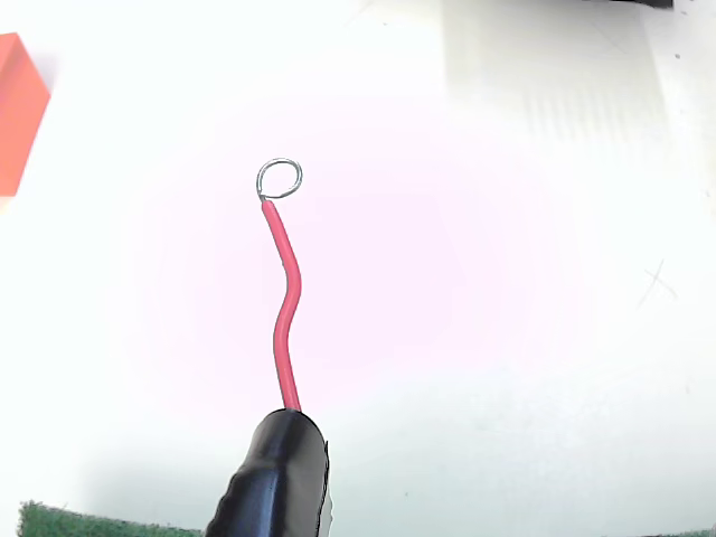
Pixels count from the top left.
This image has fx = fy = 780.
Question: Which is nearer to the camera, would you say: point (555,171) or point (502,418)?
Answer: Point (502,418).

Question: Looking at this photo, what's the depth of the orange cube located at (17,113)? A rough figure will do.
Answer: Roughly 263 mm.

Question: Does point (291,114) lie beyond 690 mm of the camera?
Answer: No.

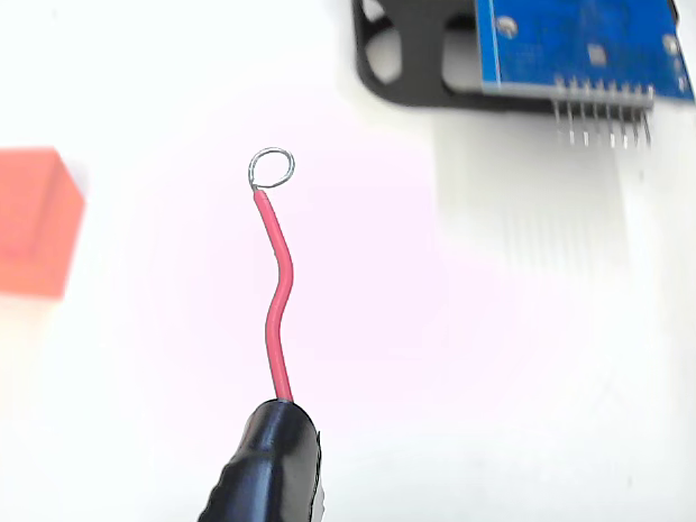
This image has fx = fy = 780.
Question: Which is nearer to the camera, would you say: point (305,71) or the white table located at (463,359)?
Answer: The white table located at (463,359).

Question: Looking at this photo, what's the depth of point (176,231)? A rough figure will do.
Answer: Roughly 331 mm.

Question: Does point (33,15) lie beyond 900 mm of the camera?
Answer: No.

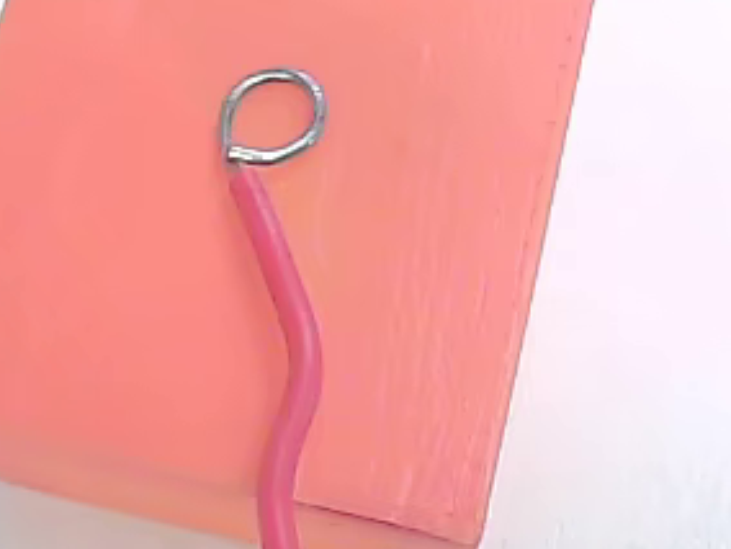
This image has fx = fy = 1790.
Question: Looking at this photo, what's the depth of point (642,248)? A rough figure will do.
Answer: Roughly 180 mm.

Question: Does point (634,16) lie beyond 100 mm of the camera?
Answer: Yes.

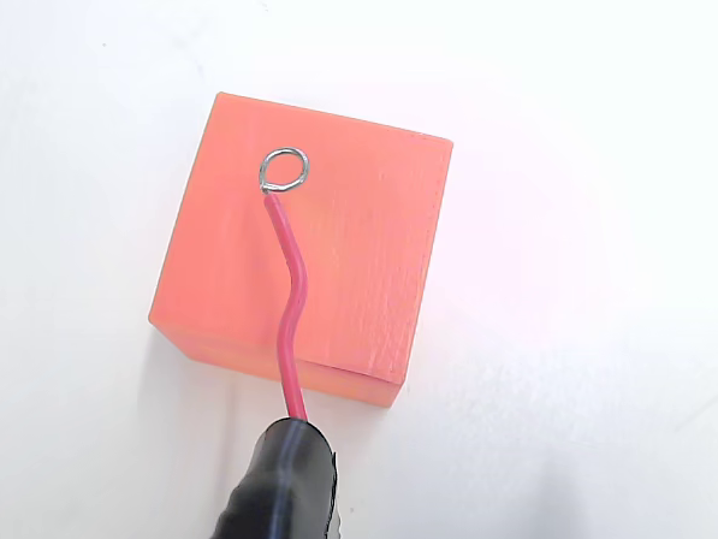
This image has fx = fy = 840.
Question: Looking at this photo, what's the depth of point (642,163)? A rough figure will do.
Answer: Roughly 205 mm.

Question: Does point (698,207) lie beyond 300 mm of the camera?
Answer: No.

